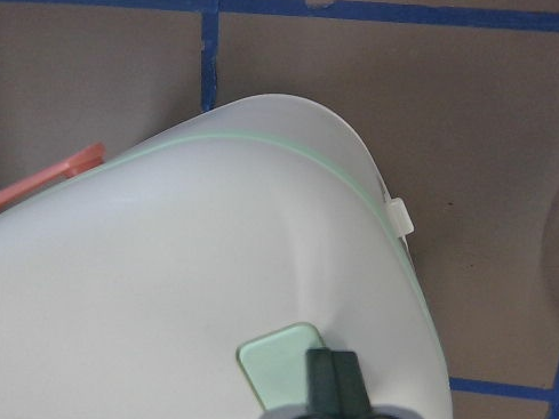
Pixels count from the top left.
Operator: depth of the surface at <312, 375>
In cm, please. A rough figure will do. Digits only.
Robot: 14
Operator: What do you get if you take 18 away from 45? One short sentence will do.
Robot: Taking 18 away from 45 leaves 27.
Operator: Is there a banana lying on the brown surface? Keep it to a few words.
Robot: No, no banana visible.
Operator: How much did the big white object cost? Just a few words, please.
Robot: Can't tell from the photo.
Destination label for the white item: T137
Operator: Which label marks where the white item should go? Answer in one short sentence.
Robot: The white item should go to T137.
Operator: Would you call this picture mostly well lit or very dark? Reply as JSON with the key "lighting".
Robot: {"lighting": "mostly well lit"}
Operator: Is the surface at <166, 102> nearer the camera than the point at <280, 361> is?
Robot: nope
